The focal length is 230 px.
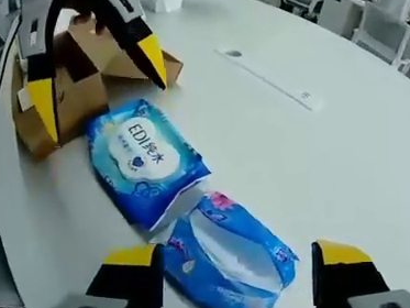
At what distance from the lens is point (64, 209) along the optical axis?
266 millimetres

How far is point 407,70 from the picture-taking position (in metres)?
1.35

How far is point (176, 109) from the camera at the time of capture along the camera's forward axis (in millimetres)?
394

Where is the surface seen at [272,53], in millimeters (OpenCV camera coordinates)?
(174, -271, 561)

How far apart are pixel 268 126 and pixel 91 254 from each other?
328 millimetres

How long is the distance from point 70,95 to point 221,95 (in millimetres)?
266

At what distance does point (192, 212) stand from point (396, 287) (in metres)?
0.29

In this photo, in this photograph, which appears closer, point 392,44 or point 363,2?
point 392,44

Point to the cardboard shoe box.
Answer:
(67, 82)

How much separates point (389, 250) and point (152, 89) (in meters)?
0.49

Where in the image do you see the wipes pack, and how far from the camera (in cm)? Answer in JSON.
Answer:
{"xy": [145, 159], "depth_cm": 27.8}

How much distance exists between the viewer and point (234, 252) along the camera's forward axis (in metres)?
0.19

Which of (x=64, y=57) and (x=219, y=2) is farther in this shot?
(x=219, y=2)

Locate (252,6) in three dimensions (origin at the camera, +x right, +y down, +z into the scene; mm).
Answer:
(197, -679, 893)

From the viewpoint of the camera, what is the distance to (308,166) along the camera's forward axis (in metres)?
0.32

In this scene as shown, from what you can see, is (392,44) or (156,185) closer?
(156,185)

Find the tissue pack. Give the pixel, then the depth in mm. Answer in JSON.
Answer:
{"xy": [228, 259], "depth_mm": 183}

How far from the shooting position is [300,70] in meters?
0.51

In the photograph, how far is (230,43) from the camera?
1.909 feet

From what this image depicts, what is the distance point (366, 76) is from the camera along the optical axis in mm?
543
